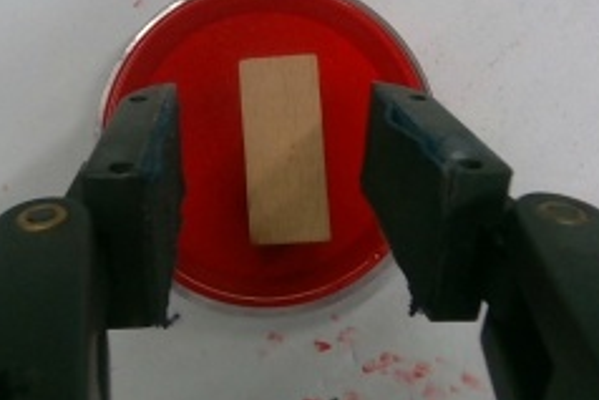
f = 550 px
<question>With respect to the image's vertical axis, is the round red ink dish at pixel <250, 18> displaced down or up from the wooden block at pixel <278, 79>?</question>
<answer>Up</answer>
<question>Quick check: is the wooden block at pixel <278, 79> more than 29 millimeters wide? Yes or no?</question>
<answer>No</answer>
